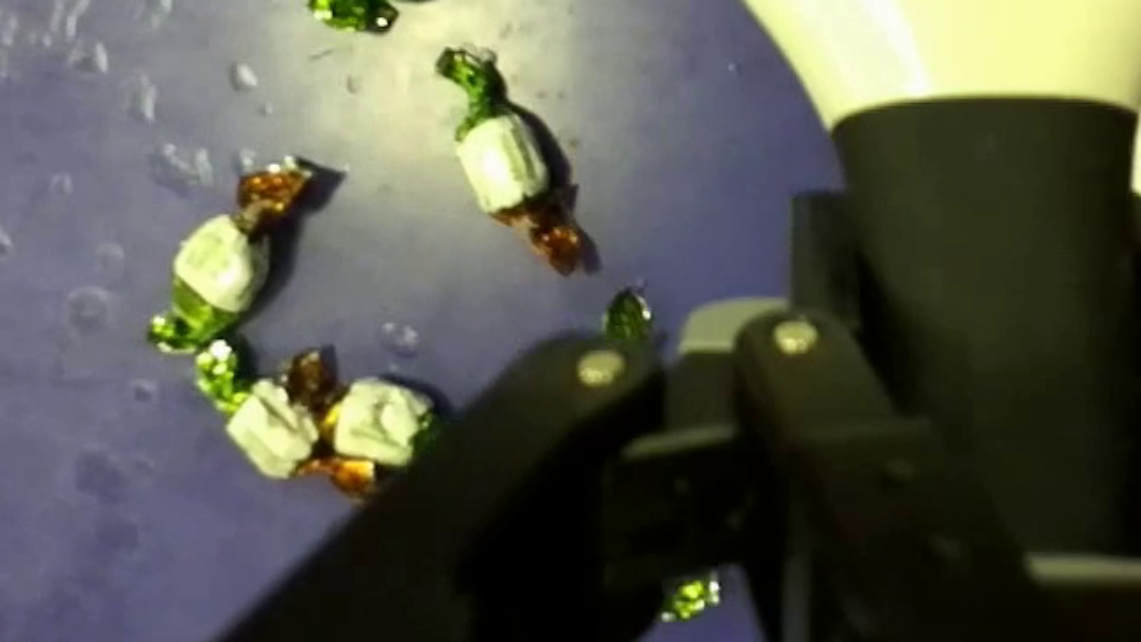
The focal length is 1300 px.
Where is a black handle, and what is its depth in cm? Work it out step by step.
Position in the image: (991, 321)
Opposite edges: (893, 340), (1140, 317)
Apparent size = sqrt((1140 - 893)^2 + (340 - 317)^2) = 248 px
Actual size ≈ 2.7 cm
Depth = focal length * actual size / apparent size = 1300 * 2.7 / 248 = 14.2 cm
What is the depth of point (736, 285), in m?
0.338
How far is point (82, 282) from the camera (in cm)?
35.5
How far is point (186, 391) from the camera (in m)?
0.353
